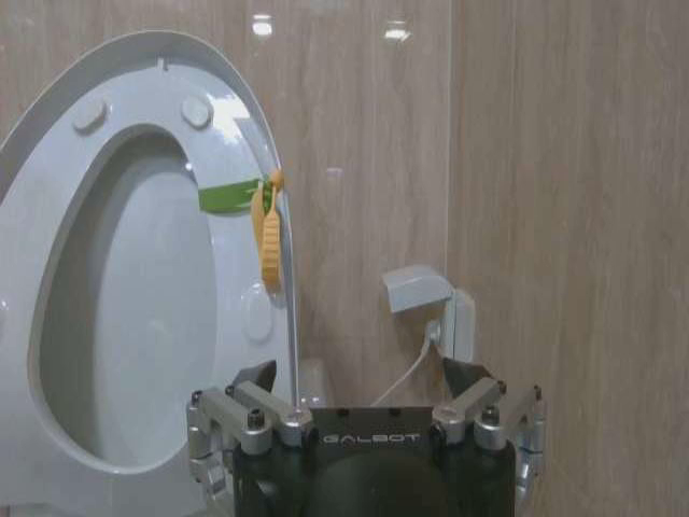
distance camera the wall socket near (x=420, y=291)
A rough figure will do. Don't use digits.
Six hundred twenty-five millimetres
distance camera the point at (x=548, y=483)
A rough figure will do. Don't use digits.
Four hundred fifty-nine millimetres
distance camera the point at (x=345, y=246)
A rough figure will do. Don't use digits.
Seven hundred thirty-one millimetres
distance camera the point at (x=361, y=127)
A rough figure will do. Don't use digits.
Seven hundred twenty-eight millimetres
